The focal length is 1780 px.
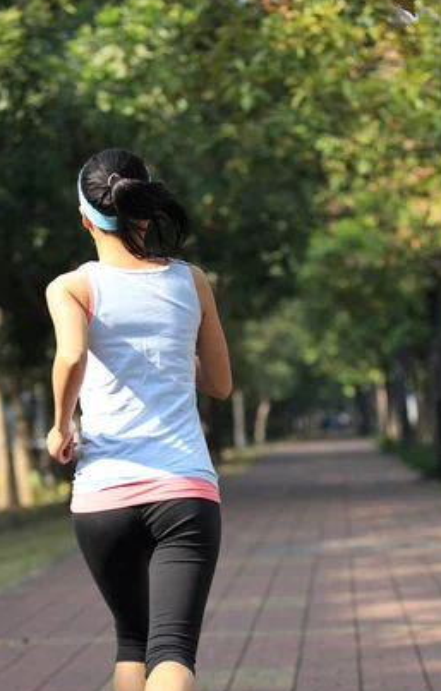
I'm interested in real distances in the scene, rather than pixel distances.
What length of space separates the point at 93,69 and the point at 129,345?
12327 mm

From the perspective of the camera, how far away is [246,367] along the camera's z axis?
51.5 meters

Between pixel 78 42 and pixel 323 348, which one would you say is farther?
pixel 323 348

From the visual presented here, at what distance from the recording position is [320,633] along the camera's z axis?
402 inches

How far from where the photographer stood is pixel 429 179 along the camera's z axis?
13.3 meters

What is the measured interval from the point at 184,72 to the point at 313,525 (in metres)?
8.42

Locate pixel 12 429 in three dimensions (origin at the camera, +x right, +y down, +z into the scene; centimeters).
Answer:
(-397, 161, 3396)

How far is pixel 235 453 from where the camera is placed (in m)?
62.3

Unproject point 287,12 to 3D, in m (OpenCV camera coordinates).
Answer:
(0.43, -2.15, 11.53)

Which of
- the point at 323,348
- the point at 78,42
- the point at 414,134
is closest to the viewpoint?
the point at 414,134

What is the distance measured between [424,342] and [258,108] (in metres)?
21.0

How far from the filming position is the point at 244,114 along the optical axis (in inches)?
514

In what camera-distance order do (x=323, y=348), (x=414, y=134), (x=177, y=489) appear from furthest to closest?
1. (x=323, y=348)
2. (x=414, y=134)
3. (x=177, y=489)

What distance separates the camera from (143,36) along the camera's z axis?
1532 cm

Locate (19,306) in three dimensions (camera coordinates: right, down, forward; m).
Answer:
(-2.97, -0.58, 26.35)

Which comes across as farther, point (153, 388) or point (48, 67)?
point (48, 67)

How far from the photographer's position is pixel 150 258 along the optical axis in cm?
473

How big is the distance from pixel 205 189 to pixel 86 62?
3.14m

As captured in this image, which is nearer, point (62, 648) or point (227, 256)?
point (62, 648)

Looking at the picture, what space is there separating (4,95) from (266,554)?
4.88 metres

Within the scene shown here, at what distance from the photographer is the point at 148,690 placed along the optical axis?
15.0 ft

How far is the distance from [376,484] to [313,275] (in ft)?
14.2

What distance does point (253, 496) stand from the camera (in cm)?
2931
